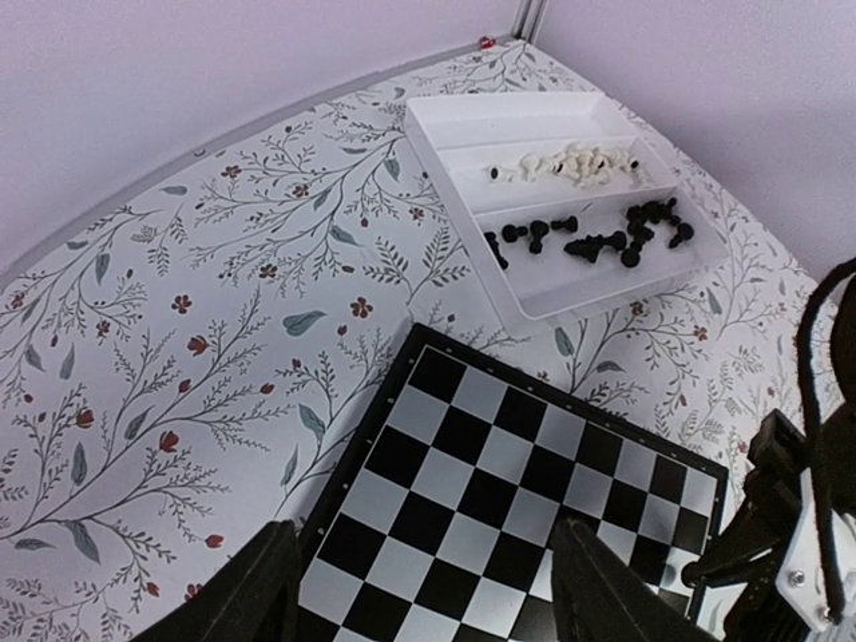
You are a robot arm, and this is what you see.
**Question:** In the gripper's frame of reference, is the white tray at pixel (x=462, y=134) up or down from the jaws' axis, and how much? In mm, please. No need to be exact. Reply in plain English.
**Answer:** It's 63 millimeters up in the gripper's frame.

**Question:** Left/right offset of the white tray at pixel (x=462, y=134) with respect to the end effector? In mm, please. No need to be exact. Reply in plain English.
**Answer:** Close to 38 millimeters right.

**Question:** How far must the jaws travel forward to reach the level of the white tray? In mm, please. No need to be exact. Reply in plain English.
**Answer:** Close to 430 millimeters.

